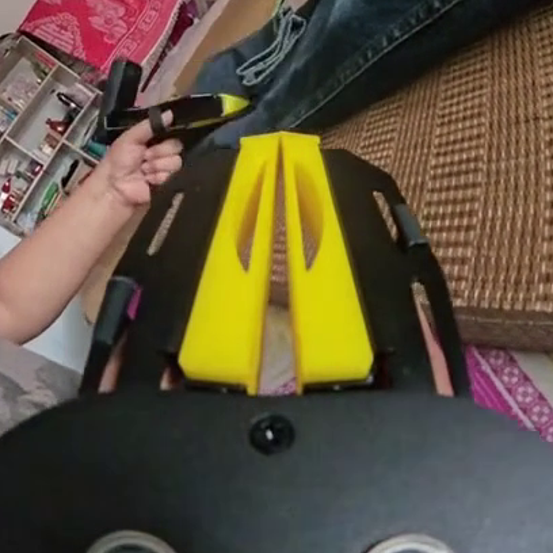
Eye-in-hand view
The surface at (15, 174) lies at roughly 9 feet from the camera.
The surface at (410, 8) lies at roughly 1 foot from the camera.
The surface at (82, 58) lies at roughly 8 feet from the camera.
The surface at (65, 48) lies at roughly 8 feet from the camera.
